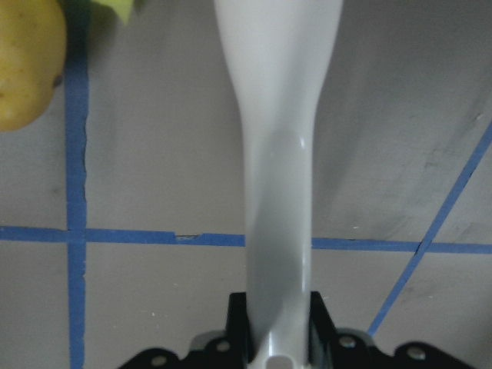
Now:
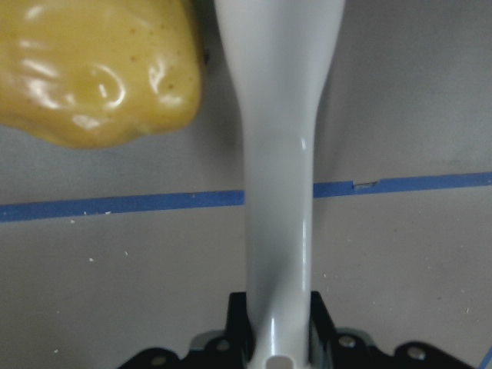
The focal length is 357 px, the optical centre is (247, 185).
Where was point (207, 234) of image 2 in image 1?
[20, 266]
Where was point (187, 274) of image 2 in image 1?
[1, 301]
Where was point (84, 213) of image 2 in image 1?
out of view
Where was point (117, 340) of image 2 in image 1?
out of view
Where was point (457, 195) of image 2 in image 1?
hidden
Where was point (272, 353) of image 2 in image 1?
moved
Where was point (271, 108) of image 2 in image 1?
moved
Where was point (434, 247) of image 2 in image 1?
hidden
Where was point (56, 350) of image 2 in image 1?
out of view
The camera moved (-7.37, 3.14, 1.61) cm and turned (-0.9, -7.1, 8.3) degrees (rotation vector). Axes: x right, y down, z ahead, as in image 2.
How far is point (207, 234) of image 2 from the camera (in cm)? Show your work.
Same point in image 1: (20, 266)
Lens distortion: small
Corrected for the turn = (20, 266) rotated by (0.9, 7.1, -8.3) degrees = (91, 282)
Parallax in x = 91 − 207 = -116 px
Pixels from centre = 91 − 247 = -156 px
Depth = (focal length × move right − pixels from centre × move ahead) / parallax = (357 × (-7.37) − (-156) × 1.61) / (-116) = (-2631.09 − (-251.16)) / (-116) = -2379.93 / (-116) = 20.5 cm
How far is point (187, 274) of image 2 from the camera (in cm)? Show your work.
Same point in image 1: (1, 301)
Lens distortion: small
Corrected for the turn = (1, 301) rotated by (0.9, 7.1, -8.3) degrees = (79, 316)
Parallax in x = 79 − 187 = -108 px
Pixels from centre = 79 − 247 = -168 px
Depth = (focal length × move right − pixels from centre × move ahead) / parallax = (357 × (-7.37) − (-168) × 1.61) / (-108) = (-2631.09 − (-270.48)) / (-108) = -2360.61 / (-108) = 21.9 cm
